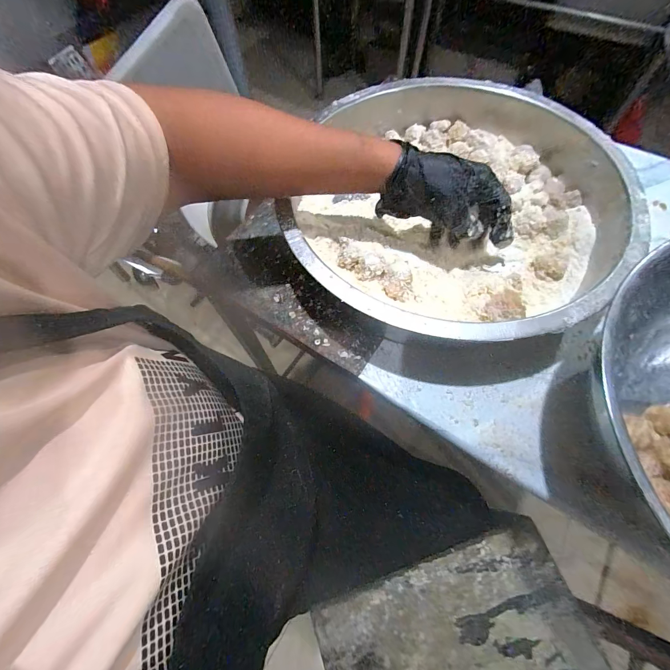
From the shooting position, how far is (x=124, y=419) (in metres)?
0.158

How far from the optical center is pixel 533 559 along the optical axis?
15.13 inches

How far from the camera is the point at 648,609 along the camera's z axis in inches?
34.54

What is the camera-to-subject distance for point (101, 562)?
13.8 cm

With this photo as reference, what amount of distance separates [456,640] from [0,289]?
50.6 cm

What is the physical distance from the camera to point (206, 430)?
0.629 feet

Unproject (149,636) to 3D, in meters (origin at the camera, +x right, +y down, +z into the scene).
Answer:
(-0.083, 0.135, 0.144)

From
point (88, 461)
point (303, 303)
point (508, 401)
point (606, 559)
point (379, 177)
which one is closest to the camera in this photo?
point (88, 461)

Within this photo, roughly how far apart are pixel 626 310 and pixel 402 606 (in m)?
0.395

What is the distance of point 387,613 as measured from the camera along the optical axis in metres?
0.368

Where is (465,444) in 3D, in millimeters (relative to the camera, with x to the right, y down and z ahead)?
(124, 104, 305)

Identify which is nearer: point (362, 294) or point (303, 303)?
point (362, 294)

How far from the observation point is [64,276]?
17.9 centimetres

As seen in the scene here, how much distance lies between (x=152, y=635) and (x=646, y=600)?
134.4cm

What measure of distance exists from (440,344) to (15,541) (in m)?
0.333

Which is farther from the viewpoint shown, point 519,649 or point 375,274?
point 519,649

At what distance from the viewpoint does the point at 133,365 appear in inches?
6.87

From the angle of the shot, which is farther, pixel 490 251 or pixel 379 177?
pixel 490 251

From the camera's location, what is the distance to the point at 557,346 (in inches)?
13.48

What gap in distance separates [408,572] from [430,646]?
0.229 ft

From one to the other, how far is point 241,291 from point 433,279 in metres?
0.222

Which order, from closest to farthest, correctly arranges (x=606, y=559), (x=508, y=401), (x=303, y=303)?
(x=508, y=401) < (x=303, y=303) < (x=606, y=559)

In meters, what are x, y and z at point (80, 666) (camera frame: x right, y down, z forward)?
(-0.095, 0.124, 0.120)
